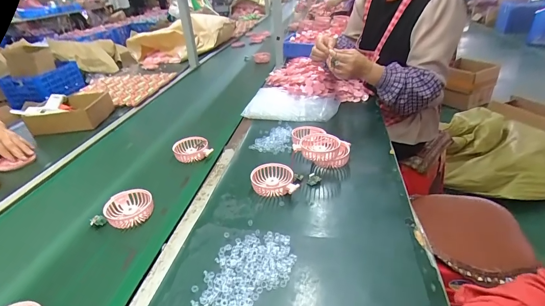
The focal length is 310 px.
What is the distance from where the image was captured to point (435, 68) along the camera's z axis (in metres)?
0.880

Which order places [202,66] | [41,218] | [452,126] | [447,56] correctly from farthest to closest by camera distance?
[452,126]
[202,66]
[447,56]
[41,218]

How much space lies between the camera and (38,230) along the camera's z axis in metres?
0.656

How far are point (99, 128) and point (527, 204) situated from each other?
194.0cm

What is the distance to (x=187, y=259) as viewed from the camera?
498mm

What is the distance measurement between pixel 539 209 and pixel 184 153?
1743mm

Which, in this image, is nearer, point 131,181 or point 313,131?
point 131,181

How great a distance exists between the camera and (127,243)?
0.568 m

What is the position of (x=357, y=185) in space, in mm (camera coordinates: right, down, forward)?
(181, 70, 654)

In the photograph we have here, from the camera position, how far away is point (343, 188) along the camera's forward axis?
663 mm

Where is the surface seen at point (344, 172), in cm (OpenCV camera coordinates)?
(16.4, 4.4, 69.8)

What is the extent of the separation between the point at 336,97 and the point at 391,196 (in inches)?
20.99

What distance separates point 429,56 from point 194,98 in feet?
3.390

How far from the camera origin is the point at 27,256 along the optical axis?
0.634 m

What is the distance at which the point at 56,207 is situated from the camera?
0.684m

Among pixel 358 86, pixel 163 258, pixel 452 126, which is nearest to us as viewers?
pixel 163 258

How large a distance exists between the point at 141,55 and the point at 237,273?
155.0cm

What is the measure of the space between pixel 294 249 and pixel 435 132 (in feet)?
2.988

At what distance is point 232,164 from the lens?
731mm

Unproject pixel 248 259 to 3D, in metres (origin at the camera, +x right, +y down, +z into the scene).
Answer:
(-0.038, 0.171, 0.491)

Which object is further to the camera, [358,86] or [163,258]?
[358,86]

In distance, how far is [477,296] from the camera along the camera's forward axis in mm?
343

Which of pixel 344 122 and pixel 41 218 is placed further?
pixel 344 122
